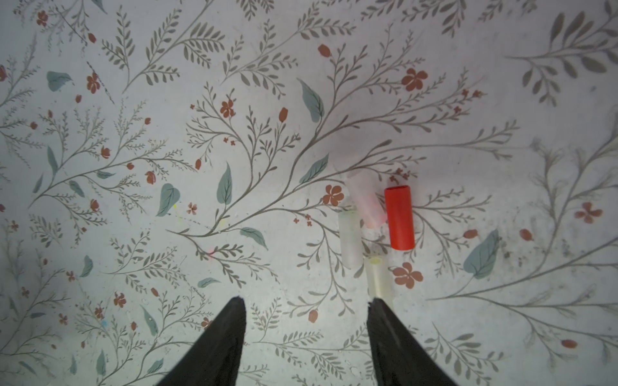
In this image, is the red cap located at x=399, y=217 narrower than 3 cm? Yes.
What is the length of the red cap located at x=399, y=217 at its widest or tallest, whichever is longer? Around 4.0 cm.
Compare the red cap located at x=399, y=217 with the yellowish cap located at x=377, y=277: which one is closer to the camera? The red cap.
Distance of the pinkish cap located at x=366, y=203 from the lens? Around 15.7 cm.
